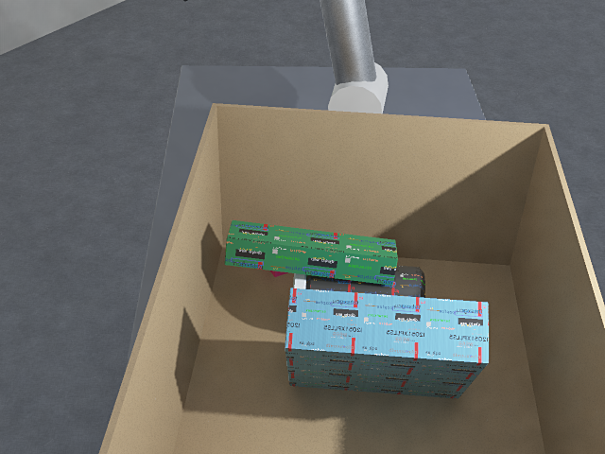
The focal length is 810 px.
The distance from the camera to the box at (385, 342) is 75.9 cm.
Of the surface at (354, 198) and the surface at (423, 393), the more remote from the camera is the surface at (354, 198).
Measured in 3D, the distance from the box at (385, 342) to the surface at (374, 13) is 304.6 cm.
